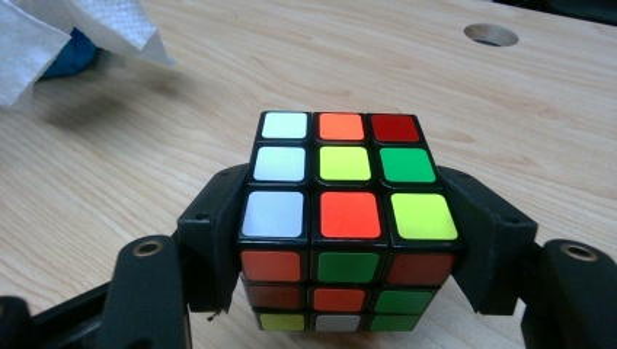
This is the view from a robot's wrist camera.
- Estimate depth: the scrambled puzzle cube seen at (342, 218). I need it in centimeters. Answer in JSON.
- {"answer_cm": 7.0}
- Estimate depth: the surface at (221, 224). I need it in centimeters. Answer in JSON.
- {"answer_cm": 6.3}
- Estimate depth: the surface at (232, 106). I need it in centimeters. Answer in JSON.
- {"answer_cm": 22.9}
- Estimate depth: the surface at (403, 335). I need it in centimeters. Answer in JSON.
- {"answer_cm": 12.9}
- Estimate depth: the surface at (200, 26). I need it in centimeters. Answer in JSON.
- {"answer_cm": 31.7}
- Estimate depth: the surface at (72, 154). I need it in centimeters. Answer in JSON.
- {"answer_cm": 19.7}
